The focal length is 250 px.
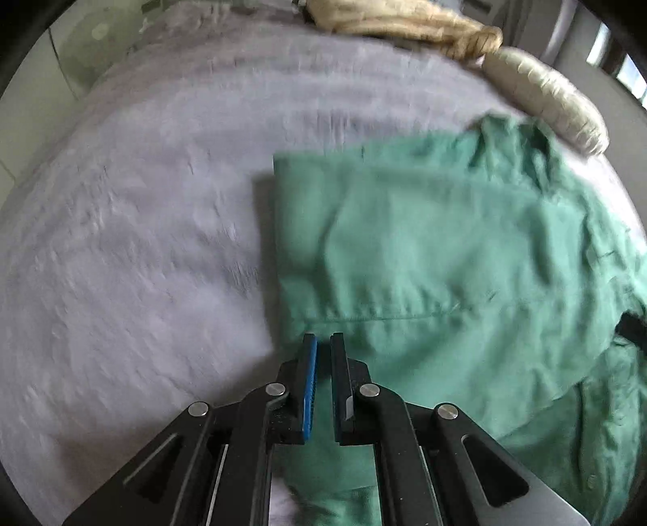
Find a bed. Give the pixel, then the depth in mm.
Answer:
(134,251), 128 mm

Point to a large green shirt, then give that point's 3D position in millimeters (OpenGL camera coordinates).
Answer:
(437, 251), at (67, 14, -137)

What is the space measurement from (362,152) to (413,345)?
137 mm

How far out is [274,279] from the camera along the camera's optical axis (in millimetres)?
136

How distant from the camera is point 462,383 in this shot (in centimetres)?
11.1

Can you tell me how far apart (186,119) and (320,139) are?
0.466 feet

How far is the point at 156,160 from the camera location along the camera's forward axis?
0.16 meters

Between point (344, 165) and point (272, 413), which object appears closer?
point (272, 413)

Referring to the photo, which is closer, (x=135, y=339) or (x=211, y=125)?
(x=135, y=339)

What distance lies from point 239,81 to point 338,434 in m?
0.34

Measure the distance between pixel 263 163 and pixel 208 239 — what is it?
0.228ft

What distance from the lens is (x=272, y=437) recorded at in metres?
0.06

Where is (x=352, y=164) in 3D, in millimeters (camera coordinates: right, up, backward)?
(18, 72, -152)

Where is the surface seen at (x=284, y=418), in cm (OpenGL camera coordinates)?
(-1.3, -4.5, -6.8)

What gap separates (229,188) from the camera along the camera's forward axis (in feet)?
0.51

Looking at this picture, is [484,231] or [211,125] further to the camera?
[211,125]

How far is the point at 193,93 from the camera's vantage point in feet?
0.69

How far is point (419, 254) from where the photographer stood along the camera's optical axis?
0.14m

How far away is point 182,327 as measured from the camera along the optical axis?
0.391 ft
